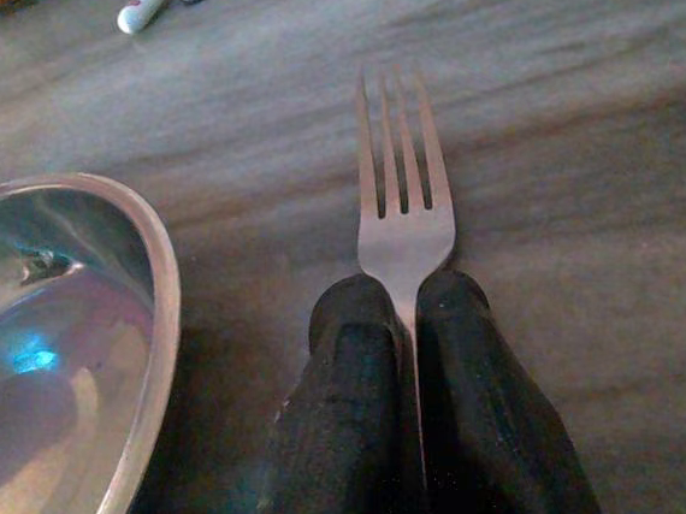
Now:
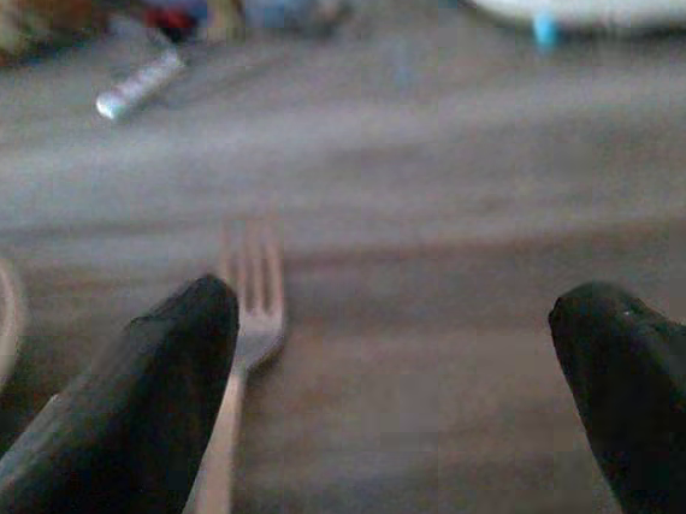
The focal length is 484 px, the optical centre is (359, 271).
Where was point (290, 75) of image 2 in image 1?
out of view
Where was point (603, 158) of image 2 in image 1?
out of view
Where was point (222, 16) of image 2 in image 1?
out of view
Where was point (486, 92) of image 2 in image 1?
out of view
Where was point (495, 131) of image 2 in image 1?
out of view
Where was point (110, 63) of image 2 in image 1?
out of view
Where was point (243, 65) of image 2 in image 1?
out of view
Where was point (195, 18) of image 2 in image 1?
out of view
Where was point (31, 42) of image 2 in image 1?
out of view
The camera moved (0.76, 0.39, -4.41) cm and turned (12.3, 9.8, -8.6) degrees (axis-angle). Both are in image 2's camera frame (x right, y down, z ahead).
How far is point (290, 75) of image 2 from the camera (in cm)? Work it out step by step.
In image 1: out of view, so can't triangulate
Depth by eye ≈ 30.8 cm
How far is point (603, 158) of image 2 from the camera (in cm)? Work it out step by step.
In image 1: out of view, so can't triangulate
Depth by eye ≈ 19.3 cm
